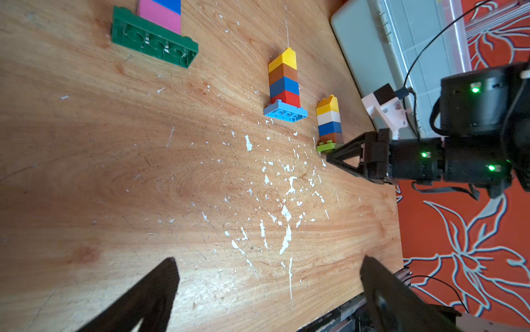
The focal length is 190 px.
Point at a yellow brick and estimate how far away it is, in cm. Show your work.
Pixel: (286, 58)
Endpoints: (272, 61), (295, 58)
Size in pixels = sqrt((295 - 272)^2 + (61 - 58)^2) = 23 px
Real size ≈ 3.6 cm
Distance from the camera = focal length * real size / size in pixels = 190 * 3.6 / 23 = 29.7 cm
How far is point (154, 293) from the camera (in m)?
0.081
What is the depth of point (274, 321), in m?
0.234
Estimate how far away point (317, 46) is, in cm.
40.2
